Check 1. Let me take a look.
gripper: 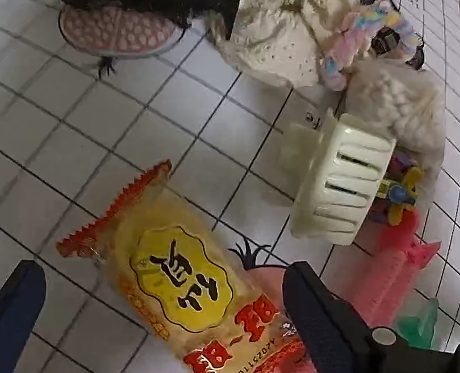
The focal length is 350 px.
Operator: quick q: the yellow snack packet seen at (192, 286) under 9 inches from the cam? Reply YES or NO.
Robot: YES
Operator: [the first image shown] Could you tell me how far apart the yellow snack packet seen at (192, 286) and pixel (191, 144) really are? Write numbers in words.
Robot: Three inches
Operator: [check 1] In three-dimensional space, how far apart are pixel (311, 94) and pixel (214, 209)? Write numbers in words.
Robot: Four inches
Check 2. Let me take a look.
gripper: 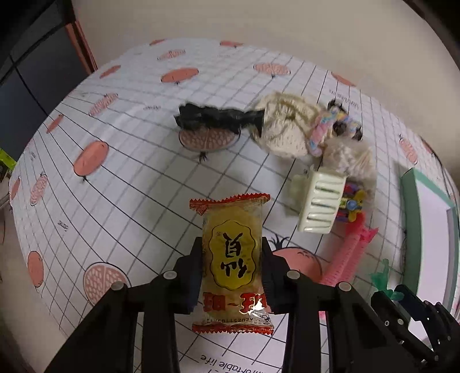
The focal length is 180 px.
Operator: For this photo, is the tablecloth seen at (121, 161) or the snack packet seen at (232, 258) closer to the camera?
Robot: The snack packet
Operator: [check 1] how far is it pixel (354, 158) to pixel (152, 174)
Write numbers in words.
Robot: Three inches
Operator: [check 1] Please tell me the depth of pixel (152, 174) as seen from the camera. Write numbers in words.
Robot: Five inches
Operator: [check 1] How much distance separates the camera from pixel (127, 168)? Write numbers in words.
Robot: Six inches
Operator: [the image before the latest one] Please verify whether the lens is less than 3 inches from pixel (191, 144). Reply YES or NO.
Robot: NO
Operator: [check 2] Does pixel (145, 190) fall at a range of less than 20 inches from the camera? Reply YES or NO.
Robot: YES
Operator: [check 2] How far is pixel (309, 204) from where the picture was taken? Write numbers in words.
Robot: Five inches
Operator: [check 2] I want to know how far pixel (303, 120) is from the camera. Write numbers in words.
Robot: Six inches
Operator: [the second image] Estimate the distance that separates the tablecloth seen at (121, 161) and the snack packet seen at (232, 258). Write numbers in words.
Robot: Seven inches
